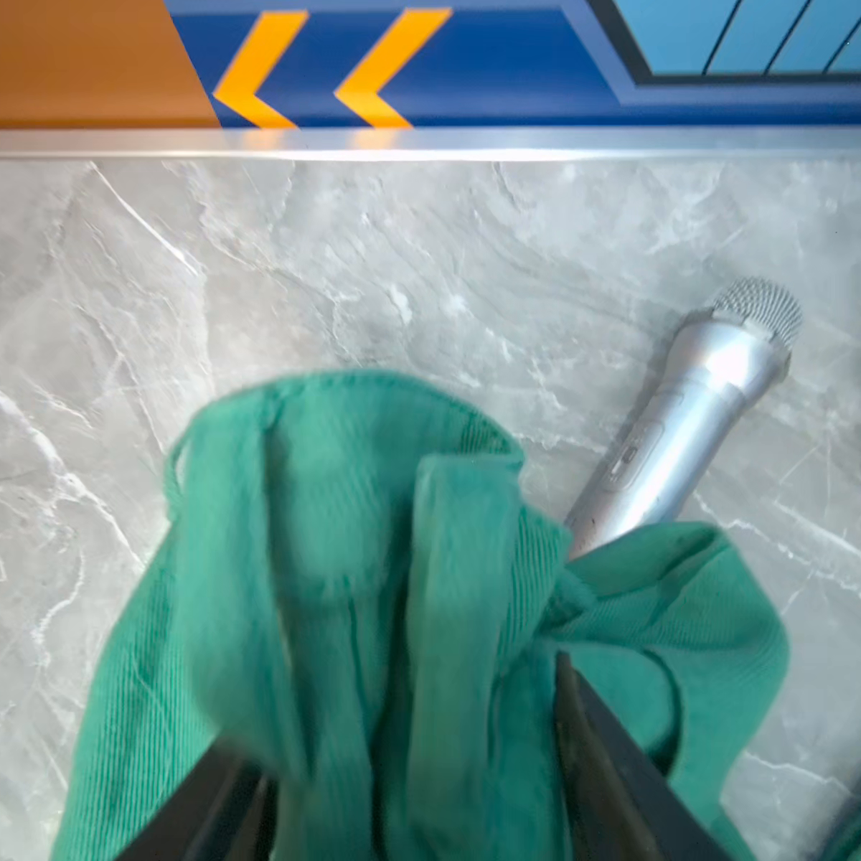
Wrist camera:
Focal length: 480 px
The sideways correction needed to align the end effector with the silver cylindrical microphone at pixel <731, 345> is 136 millimeters to the right.
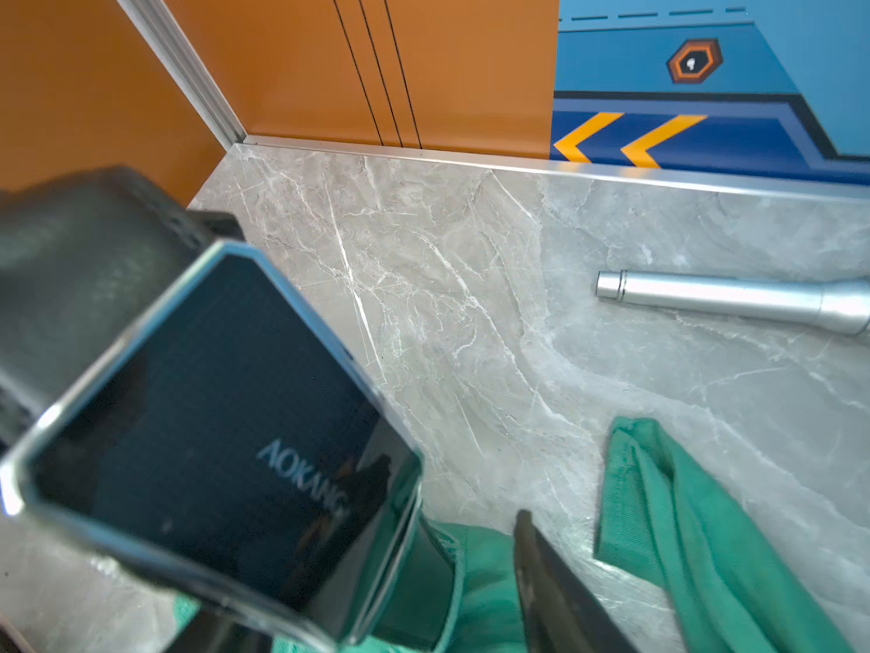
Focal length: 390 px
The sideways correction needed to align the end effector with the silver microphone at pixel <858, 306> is 376 millimeters to the right.
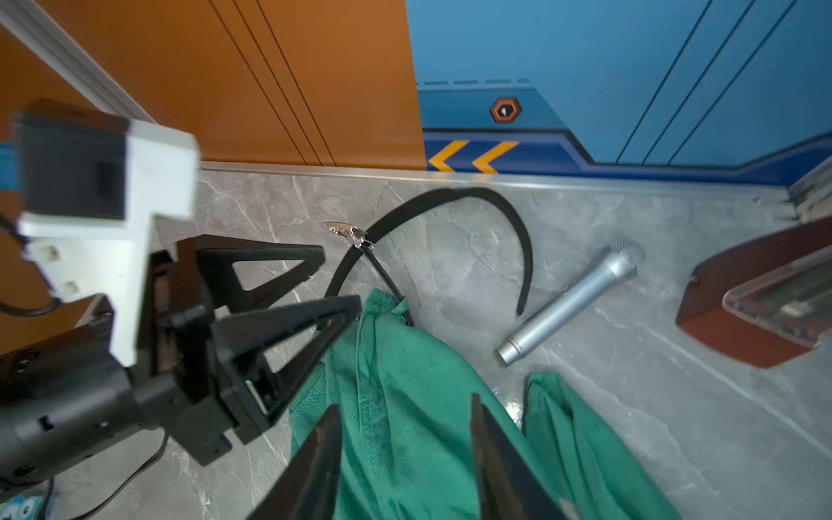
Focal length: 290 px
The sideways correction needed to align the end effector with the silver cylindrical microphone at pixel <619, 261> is 276 millimeters to the right.
